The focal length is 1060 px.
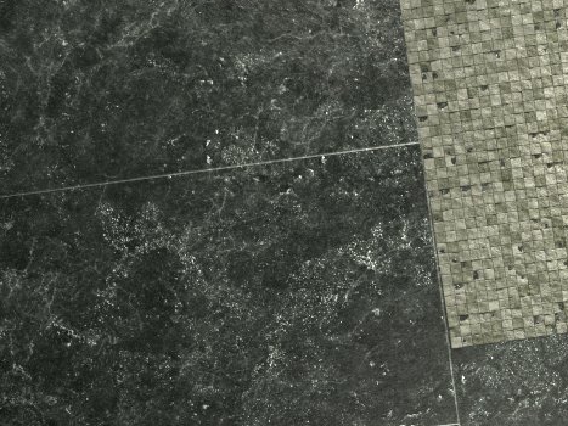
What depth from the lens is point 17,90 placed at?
221 cm

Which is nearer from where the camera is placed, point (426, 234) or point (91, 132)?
point (426, 234)

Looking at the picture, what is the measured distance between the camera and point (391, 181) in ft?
6.70

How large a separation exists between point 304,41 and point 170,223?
1.44ft

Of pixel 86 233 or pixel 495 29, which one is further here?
pixel 86 233

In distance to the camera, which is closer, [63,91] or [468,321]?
[468,321]

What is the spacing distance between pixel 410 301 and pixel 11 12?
3.10ft

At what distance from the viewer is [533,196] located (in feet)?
6.47

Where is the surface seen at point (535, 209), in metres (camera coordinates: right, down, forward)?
(0.47, 0.00, 1.98)

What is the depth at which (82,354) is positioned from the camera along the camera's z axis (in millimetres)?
2241

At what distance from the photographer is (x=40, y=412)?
89.7 inches

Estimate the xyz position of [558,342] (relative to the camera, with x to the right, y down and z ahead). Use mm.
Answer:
(518, 252, 1997)

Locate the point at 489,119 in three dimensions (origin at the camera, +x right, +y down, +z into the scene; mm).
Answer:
(381, -174, 1974)

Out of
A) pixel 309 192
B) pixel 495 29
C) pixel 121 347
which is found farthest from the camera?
pixel 121 347

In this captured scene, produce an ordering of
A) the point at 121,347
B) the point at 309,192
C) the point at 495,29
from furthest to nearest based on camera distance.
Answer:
the point at 121,347 > the point at 309,192 > the point at 495,29

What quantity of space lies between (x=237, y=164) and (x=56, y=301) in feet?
1.47

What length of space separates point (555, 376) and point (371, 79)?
2.19ft

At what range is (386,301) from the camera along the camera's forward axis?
207 cm

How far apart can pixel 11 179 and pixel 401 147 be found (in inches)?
30.1

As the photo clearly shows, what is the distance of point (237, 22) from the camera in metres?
2.08

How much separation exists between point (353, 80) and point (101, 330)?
0.70 m

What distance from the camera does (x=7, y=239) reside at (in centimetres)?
225

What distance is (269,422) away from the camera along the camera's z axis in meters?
2.16
